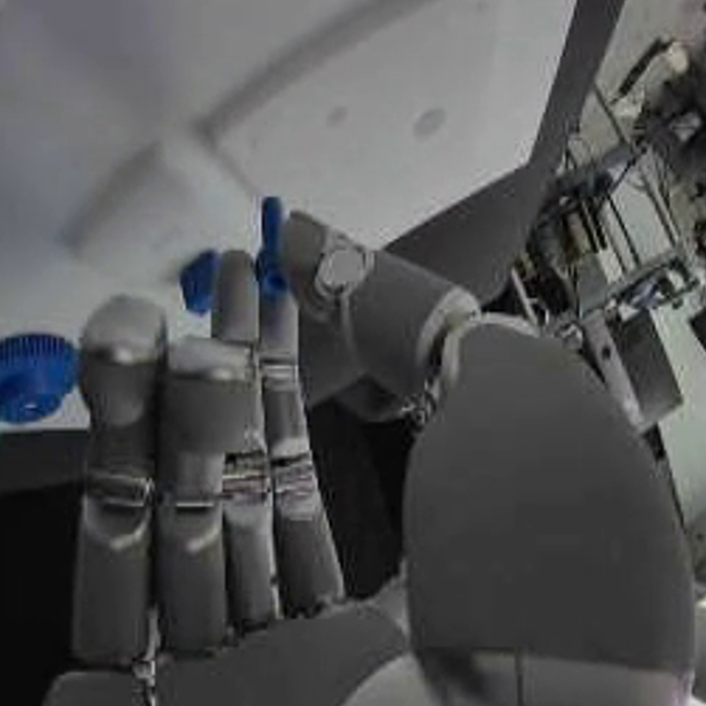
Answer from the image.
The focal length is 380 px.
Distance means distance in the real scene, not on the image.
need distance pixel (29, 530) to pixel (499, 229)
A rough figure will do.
about 59cm
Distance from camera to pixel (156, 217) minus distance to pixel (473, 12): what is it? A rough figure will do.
about 2cm
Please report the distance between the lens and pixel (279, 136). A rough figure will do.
about 13cm
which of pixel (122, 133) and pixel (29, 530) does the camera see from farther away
pixel (29, 530)
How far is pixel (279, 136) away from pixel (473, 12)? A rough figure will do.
about 8cm
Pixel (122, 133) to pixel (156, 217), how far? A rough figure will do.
about 4cm
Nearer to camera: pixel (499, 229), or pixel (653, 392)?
pixel (499, 229)
